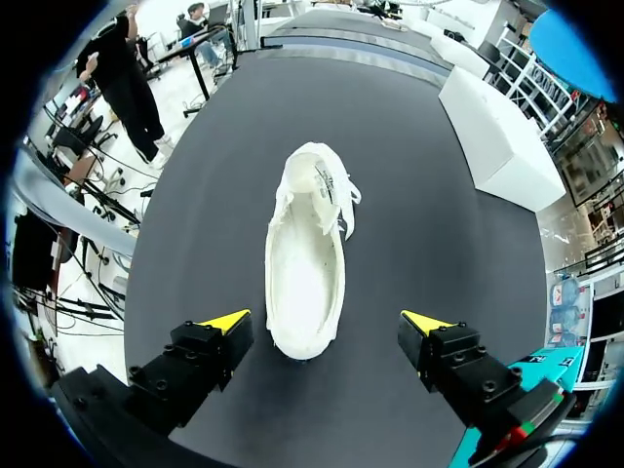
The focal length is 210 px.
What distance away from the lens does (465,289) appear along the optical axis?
286 millimetres

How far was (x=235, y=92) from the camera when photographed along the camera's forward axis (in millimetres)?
407

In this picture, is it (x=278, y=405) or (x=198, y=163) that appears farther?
(x=198, y=163)

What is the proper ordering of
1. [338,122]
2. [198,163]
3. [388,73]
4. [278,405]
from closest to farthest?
[278,405]
[198,163]
[338,122]
[388,73]

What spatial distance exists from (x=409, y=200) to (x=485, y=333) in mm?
289

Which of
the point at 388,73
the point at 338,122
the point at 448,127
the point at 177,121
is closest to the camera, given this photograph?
the point at 338,122

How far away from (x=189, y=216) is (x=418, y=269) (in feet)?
1.255

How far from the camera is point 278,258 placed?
7.47 inches

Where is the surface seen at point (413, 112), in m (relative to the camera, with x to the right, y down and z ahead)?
(0.225, -0.329, 0.419)

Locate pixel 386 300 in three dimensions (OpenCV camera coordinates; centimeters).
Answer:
(8.5, 8.6, 27.4)

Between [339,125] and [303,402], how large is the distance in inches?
19.34

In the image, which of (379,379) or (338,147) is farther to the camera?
(338,147)

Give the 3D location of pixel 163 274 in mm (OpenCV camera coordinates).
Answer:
(-268, 57, 255)

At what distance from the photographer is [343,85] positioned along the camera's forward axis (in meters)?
0.434

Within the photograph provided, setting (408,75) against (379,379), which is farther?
(408,75)

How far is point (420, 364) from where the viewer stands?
7.9cm

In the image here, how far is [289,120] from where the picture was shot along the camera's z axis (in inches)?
14.60

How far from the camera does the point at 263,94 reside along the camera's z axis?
0.404 m

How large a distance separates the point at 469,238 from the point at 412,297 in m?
0.170

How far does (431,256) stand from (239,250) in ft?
0.974

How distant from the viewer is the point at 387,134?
0.378 metres

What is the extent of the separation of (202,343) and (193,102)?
244.5 centimetres

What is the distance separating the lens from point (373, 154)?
13.95 inches
